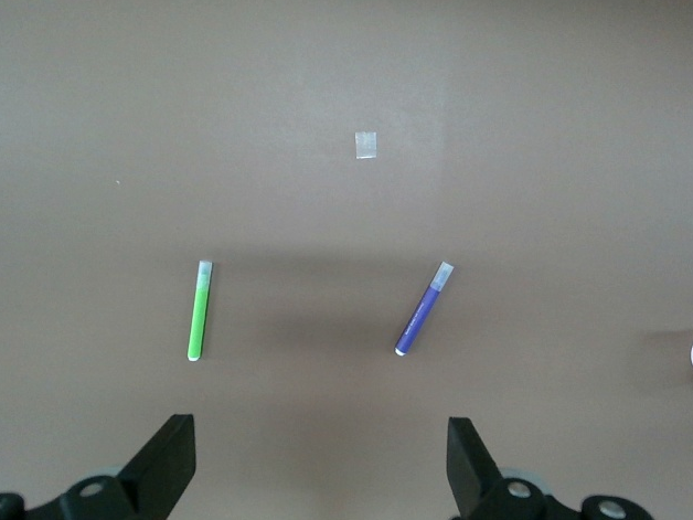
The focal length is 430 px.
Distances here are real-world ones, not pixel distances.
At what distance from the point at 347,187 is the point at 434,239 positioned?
0.418 feet

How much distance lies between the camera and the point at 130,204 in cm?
54.2

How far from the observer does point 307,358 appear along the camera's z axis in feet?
1.90

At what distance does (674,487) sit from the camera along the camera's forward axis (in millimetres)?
602

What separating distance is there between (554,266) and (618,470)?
32.3 cm

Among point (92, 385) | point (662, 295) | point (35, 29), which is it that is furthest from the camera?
point (92, 385)

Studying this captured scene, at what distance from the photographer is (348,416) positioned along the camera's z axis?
0.60 m

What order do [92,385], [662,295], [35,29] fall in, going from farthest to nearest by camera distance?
[92,385] > [662,295] > [35,29]

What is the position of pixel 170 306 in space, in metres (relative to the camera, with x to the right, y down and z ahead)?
(-0.234, 0.062, 0.568)

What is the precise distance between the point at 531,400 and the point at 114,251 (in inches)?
23.38

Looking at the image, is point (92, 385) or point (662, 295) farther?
point (92, 385)

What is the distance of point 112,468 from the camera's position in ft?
1.97

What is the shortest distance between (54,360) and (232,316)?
0.26m

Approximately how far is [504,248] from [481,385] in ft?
0.63

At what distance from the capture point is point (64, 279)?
56.3cm

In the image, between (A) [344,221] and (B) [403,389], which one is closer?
(A) [344,221]

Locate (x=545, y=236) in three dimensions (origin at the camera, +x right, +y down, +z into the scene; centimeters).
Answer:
(25.2, -2.9, 53.6)

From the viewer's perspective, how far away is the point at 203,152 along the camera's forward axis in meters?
0.53

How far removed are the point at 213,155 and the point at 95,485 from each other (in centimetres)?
47.3

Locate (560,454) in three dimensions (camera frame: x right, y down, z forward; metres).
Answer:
(0.304, 0.277, 0.599)

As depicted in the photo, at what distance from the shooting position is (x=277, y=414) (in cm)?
59.7

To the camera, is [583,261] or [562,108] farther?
[583,261]

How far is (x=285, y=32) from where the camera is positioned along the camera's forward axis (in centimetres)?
49.4
